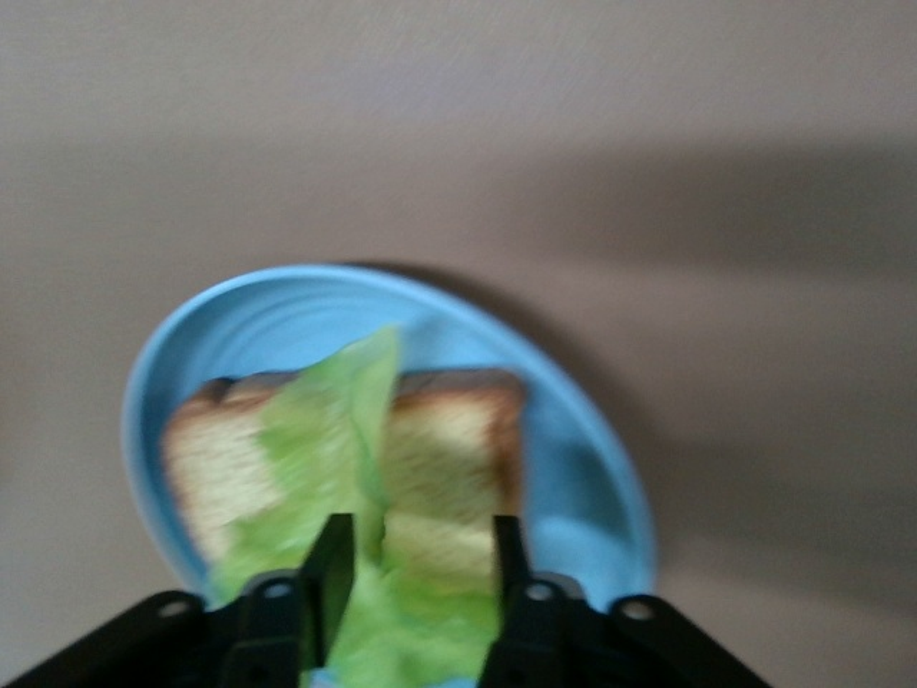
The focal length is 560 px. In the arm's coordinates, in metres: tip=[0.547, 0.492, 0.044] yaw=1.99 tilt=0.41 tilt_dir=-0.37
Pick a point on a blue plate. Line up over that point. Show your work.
Blue plate: at (278, 318)
Spot straight below the gripper: (446, 505)
Error right in the image ≈ -0.070 m
Error up in the image ≈ 0.051 m
Image right, in the arm's axes = (cos(yaw), sin(yaw)) = (cos(1.99), sin(1.99)) = (-0.407, 0.913)
Image up, in the arm's axes = (-sin(yaw), cos(yaw)) = (-0.913, -0.407)
Move = error right · image right + error up · image up = -0.070 · (-0.407, 0.913) + 0.051 · (-0.913, -0.407) = (-0.018, -0.085) m
Goal = tip + move = (0.547, 0.492) + (-0.018, -0.085) = (0.529, 0.407) m
Distance to move = √((-0.018)² + (-0.085)²) = 0.087 m
Lined up before the move (within 0.02 m)? 0.087 ≥ 0.02, so no
